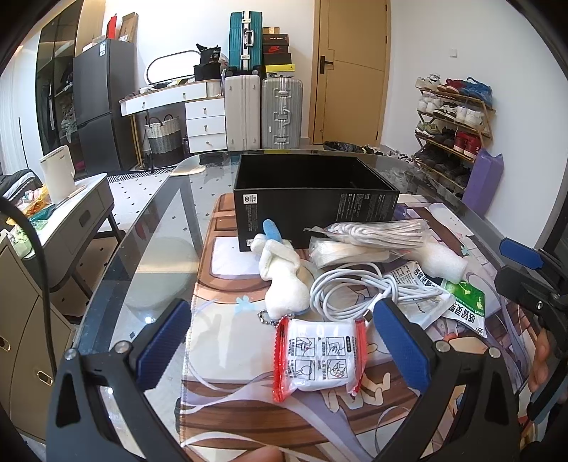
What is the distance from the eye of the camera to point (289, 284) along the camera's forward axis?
0.576 feet

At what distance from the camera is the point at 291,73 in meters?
1.521

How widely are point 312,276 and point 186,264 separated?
0.447 feet

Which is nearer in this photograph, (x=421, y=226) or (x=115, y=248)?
(x=421, y=226)

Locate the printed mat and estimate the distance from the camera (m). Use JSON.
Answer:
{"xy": [227, 281], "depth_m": 0.204}

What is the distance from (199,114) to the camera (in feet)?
5.121

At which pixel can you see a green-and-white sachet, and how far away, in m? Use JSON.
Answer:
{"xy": [465, 302], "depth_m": 0.164}

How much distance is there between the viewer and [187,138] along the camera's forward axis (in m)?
1.761

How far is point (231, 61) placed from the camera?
134.0 cm

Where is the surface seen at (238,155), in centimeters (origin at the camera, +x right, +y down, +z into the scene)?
(-12.4, -22.3, 56.7)

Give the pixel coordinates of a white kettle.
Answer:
(57, 174)

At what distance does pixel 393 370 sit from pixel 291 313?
0.098 metres

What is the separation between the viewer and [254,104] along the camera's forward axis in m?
1.577

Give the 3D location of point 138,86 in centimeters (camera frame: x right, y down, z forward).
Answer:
(-152.4, -157.0, 150.7)

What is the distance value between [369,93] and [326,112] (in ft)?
1.958

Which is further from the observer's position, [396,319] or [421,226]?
[421,226]

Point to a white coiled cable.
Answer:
[351, 288]

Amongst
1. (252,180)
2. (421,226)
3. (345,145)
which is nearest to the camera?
(421,226)

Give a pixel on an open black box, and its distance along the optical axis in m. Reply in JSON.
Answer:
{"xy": [312, 199], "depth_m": 0.208}

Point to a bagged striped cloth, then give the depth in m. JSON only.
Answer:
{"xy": [380, 231], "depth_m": 0.178}

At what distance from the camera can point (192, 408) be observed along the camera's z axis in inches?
4.15

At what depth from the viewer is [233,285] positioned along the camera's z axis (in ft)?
0.655

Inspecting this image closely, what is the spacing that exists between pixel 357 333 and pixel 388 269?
4.16 inches
